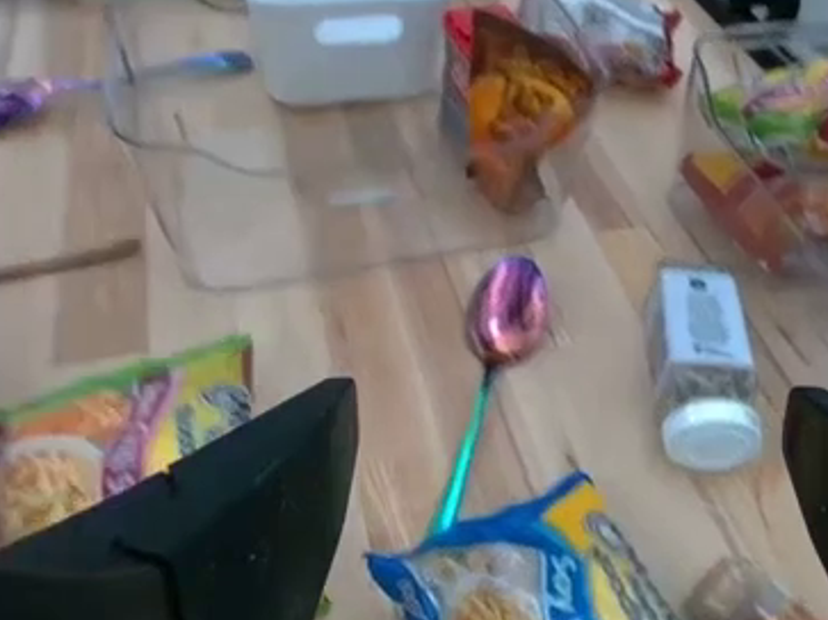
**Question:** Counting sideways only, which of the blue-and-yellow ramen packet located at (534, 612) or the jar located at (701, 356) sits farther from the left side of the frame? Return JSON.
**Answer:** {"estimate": "the jar"}

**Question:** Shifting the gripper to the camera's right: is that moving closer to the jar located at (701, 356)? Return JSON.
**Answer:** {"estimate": "yes"}

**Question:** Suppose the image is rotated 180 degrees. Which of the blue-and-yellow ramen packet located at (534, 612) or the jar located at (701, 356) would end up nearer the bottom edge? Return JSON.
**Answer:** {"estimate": "the jar"}

